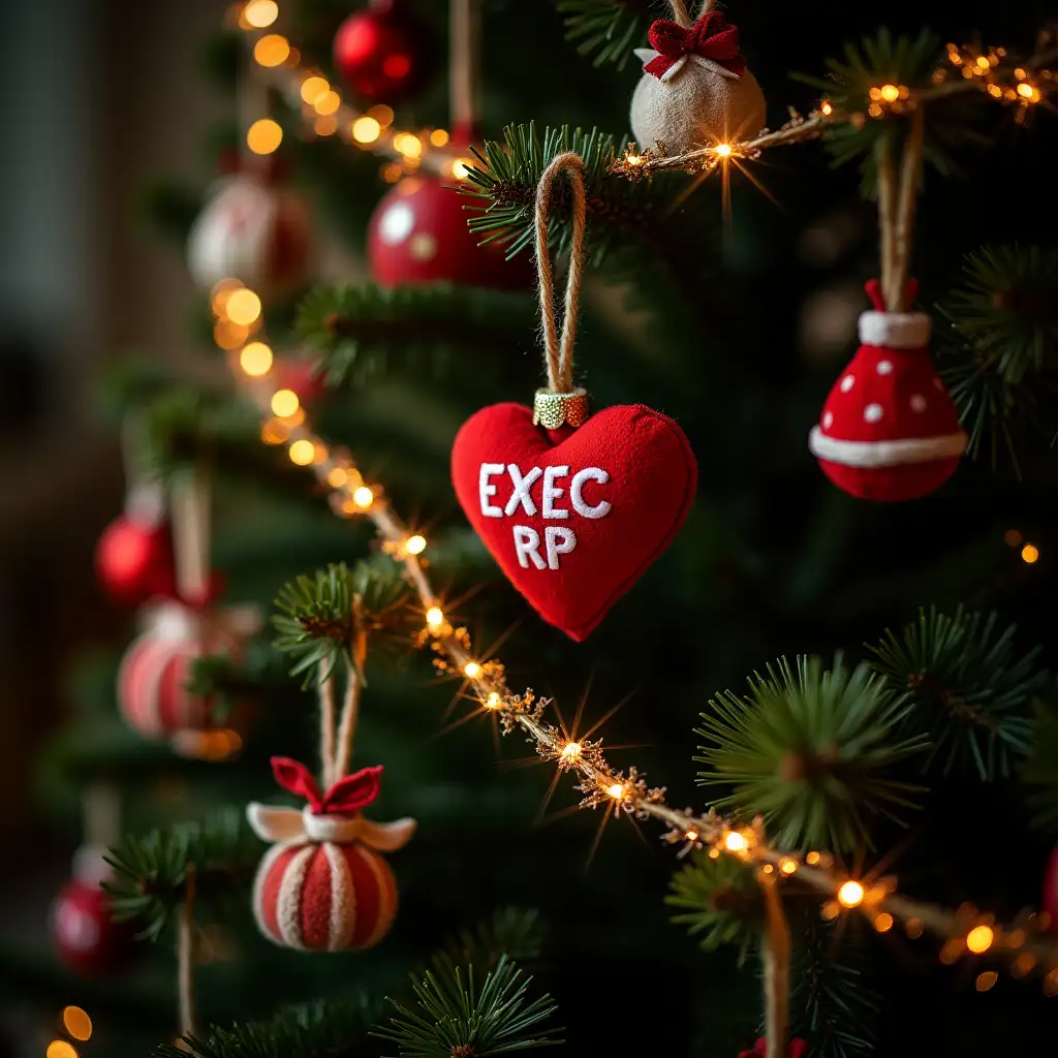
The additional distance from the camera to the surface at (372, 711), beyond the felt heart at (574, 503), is two hundred fifty-eight millimetres.
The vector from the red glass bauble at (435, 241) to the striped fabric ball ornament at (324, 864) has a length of two hundred fifty-nine millimetres.
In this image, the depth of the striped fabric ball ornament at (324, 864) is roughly five hundred ninety-four millimetres.
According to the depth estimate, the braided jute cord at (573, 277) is five hundred fifty-seven millimetres from the camera.
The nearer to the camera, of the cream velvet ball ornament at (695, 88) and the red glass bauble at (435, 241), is the cream velvet ball ornament.
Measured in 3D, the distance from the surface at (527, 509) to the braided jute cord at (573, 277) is eighty-one millimetres.
